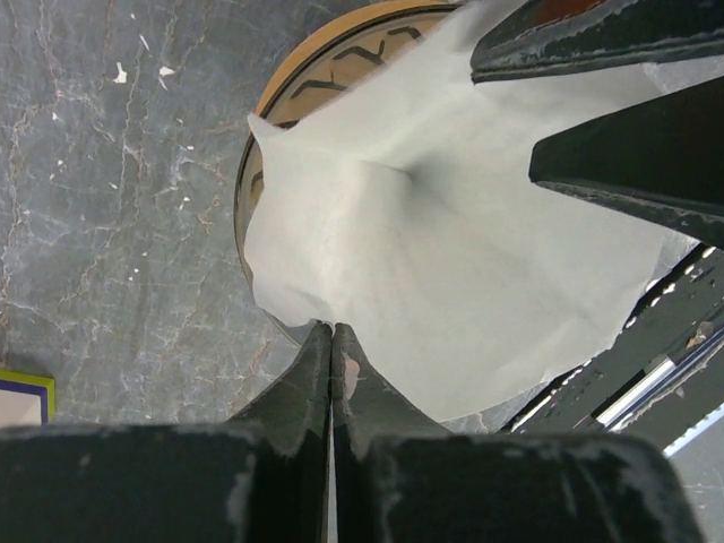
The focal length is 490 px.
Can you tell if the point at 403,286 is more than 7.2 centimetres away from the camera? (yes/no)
yes

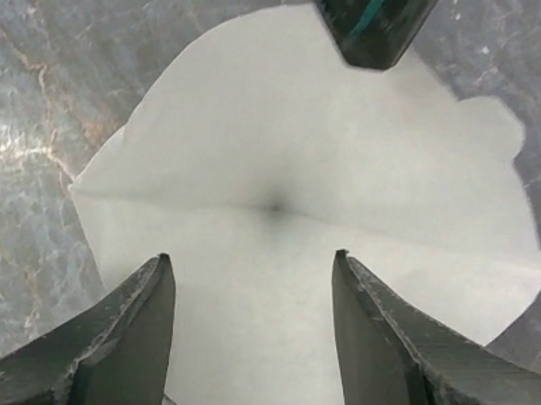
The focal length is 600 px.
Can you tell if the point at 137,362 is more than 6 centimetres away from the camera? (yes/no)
yes

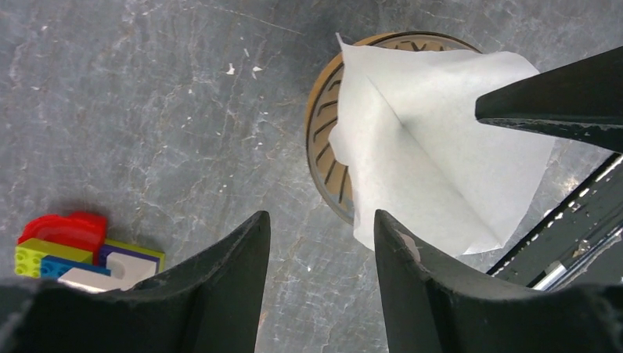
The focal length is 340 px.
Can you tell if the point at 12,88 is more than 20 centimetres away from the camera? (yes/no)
yes

